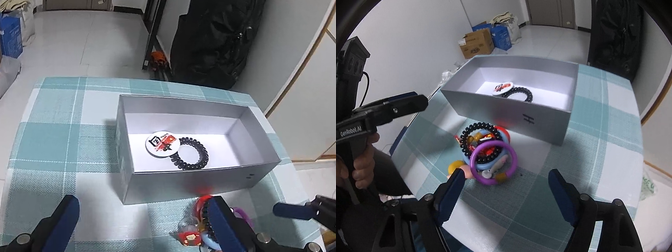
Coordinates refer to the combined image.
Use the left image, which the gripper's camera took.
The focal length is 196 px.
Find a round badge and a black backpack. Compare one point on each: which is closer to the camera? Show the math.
Round badge: at (161, 144), depth ≈ 23.7 cm
Black backpack: at (219, 28), depth ≈ 39.5 cm
Compare the depths: 23.7 < 39.5
Closer to the camera: round badge
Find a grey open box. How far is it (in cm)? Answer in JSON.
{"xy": [206, 183], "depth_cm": 18.6}
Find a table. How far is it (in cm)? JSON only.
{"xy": [54, 130], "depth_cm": 22.8}
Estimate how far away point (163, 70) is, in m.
1.074
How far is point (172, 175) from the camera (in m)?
0.157
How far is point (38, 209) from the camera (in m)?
0.166
